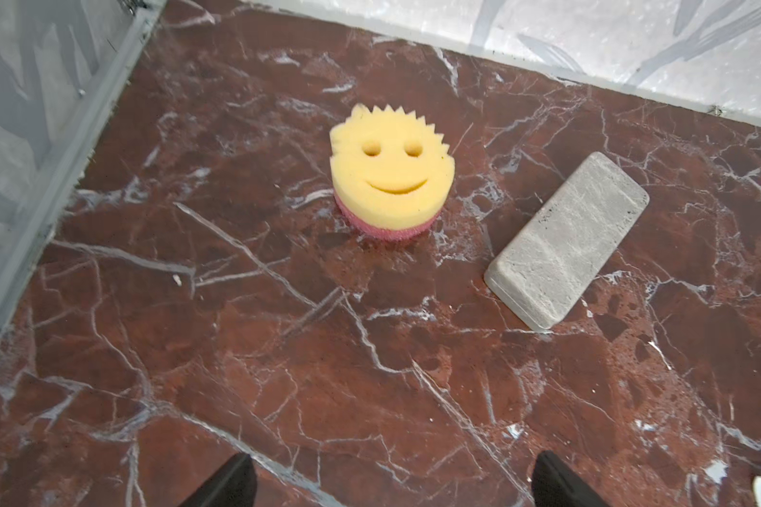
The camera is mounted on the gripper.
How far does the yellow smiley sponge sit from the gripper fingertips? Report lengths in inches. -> 8.2 in
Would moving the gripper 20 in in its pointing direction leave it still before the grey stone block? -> no
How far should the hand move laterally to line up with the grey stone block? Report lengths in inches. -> right: 5.7 in
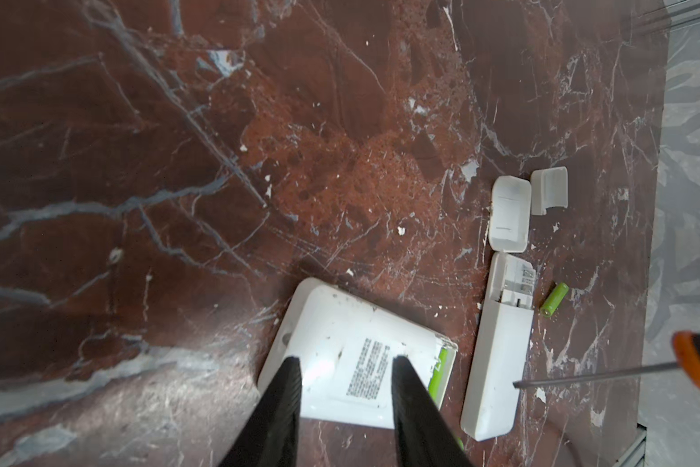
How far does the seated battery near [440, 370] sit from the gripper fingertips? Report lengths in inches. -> 4.6 in
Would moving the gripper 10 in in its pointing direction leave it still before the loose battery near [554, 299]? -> no
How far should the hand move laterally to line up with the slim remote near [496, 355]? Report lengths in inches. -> right: 4.4 in
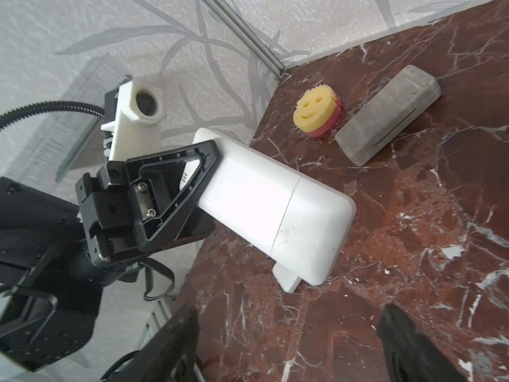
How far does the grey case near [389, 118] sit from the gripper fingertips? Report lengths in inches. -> 13.8 in
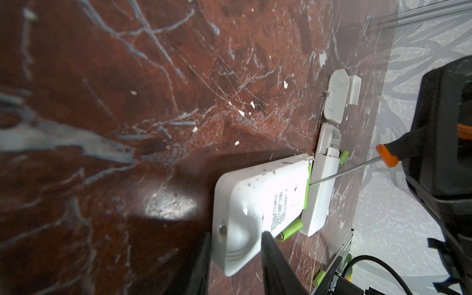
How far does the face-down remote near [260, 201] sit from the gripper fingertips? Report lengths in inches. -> 1.0 in
